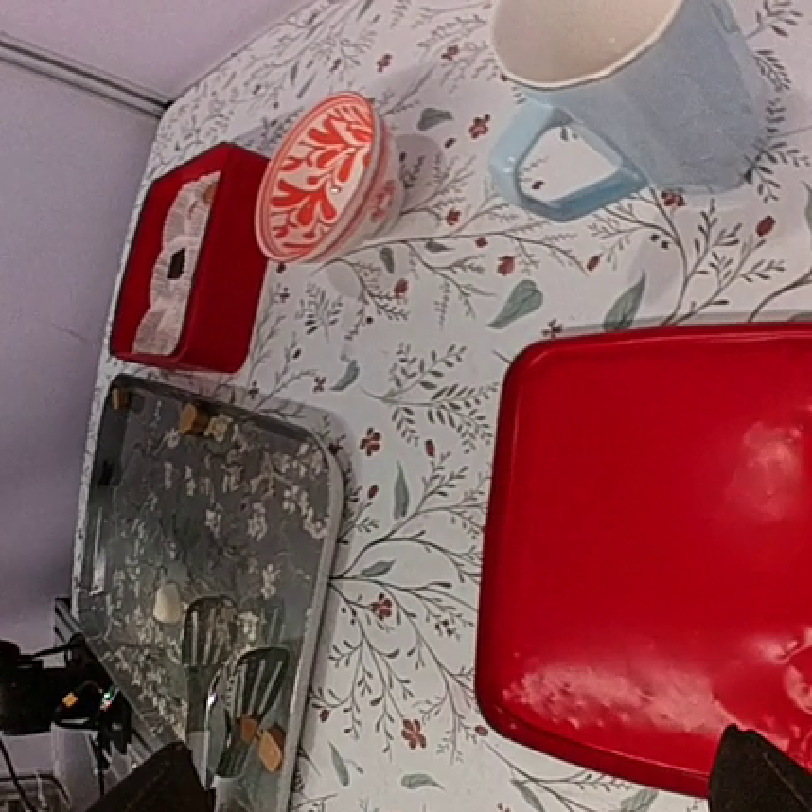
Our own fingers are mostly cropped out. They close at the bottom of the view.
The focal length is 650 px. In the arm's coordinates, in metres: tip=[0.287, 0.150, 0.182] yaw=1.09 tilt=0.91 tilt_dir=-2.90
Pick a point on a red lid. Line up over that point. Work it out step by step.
Red lid: at (703, 563)
Spot straight below the gripper: (749, 650)
Offset right in the picture ≈ -0.018 m
Offset up in the picture ≈ 0.035 m
Picture right, in the arm's axes = (cos(yaw), sin(yaw)) = (cos(1.09), sin(1.09)) = (0.462, 0.887)
Picture up, in the arm's axes = (-sin(yaw), cos(yaw)) = (-0.887, 0.462)
Move = offset right × picture right + offset up × picture up = -0.018 × (0.462, 0.887) + 0.035 × (-0.887, 0.462) = (-0.039, 0.000) m
Goal = tip + move = (0.287, 0.150) + (-0.039, 0.000) = (0.248, 0.150) m
Distance to move = √((-0.039)² + 0.000²) = 0.039 m
Lined up already (within 0.02 m)? 0.039 ≥ 0.02, so no
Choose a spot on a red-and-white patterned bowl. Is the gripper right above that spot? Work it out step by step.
Red-and-white patterned bowl: at (341, 169)
Spot straight below the gripper: (749, 650)
Offset right in the picture ≈ -0.219 m
Offset up in the picture ≈ 0.299 m
Picture right, in the arm's axes = (cos(yaw), sin(yaw)) = (cos(1.09), sin(1.09)) = (0.462, 0.887)
Picture up, in the arm's axes = (-sin(yaw), cos(yaw)) = (-0.887, 0.462)
Move = offset right × picture right + offset up × picture up = -0.219 × (0.462, 0.887) + 0.299 × (-0.887, 0.462) = (-0.366, -0.056) m
Goal = tip + move = (0.287, 0.150) + (-0.366, -0.056) = (-0.079, 0.094) m
Distance to move = √((-0.366)² + (-0.056)²) = 0.370 m
Lined up (within 0.02 m)? 0.370 ≥ 0.02, so no
